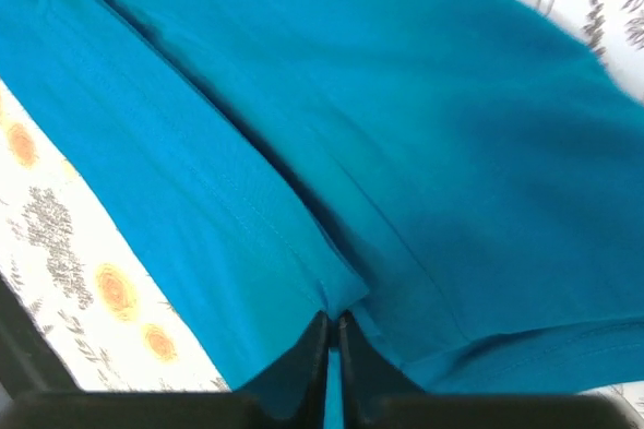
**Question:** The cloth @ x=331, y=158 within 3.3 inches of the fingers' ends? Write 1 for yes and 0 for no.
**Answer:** 1

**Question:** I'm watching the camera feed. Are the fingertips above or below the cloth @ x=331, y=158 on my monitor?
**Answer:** below

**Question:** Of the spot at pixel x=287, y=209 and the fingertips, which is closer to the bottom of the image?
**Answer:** the fingertips

